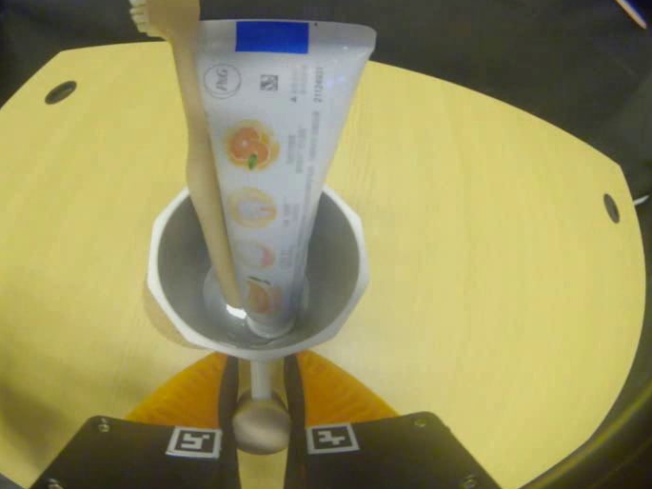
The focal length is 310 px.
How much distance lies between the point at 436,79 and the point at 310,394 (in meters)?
0.44

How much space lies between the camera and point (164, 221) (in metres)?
0.09

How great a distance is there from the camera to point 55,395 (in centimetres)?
14.5

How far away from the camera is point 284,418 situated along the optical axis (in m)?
0.09

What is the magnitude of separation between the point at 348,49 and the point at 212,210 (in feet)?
0.23

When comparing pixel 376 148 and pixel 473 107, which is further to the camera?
pixel 473 107

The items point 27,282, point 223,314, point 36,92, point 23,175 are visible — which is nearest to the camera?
point 223,314

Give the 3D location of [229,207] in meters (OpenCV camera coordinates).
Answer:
(-0.030, -0.013, 0.092)

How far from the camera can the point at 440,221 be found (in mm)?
262

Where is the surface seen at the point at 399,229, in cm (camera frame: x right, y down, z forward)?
(6.2, -1.3, 25.2)

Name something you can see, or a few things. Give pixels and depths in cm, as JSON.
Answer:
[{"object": "cup", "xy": [338, 269], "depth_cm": 12.4}]

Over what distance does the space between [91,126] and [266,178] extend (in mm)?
307

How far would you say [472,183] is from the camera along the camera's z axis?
0.941 feet

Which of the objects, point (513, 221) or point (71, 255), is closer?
point (71, 255)

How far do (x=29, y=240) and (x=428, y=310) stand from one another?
359 mm

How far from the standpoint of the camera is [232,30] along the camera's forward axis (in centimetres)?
5.7

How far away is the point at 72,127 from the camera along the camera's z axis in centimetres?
23.3

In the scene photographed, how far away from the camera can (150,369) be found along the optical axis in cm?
17.7
